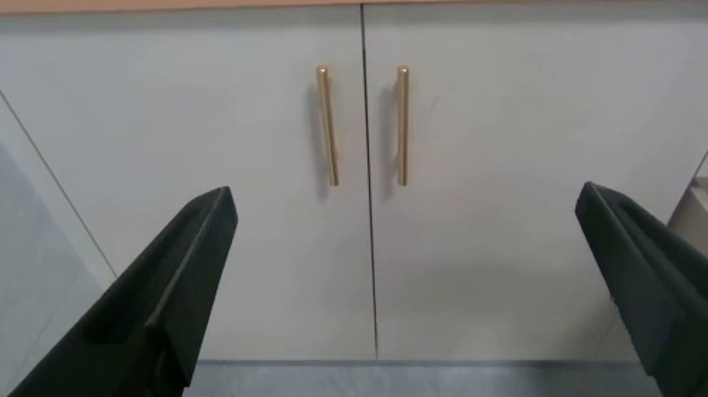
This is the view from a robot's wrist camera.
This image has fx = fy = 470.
<question>If I'm looking through this camera, how far away is the cabinet doors at (490,172)?
A. 293 mm
B. 584 mm
C. 1167 mm</question>
<answer>B. 584 mm</answer>
<question>distance camera the point at (231,54)
A. 231 mm
B. 1041 mm
C. 491 mm</question>
<answer>C. 491 mm</answer>
<question>If I drew a straight line from the cabinet doors at (490,172) to the point at (448,137), how long would it be?
A. 174 mm
B. 81 mm</question>
<answer>B. 81 mm</answer>
<question>the depth at the point at (86,71)?
A. 511 mm
B. 123 mm
C. 197 mm
D. 318 mm</question>
<answer>A. 511 mm</answer>
<question>Which one is closer to the lens, the point at (448,137) or the point at (60,327), in this image?
A. the point at (60,327)
B. the point at (448,137)</question>
<answer>B. the point at (448,137)</answer>
<question>How far away from the viewer does the point at (544,208) sit?
A. 620 mm
B. 1158 mm</question>
<answer>A. 620 mm</answer>
<question>Camera-to-point at (123,188) range?
A. 291 mm
B. 620 mm</question>
<answer>B. 620 mm</answer>
<question>Is the point at (265,167) more than 1000 mm from where the picture was taken?
A. Yes
B. No</question>
<answer>B. No</answer>
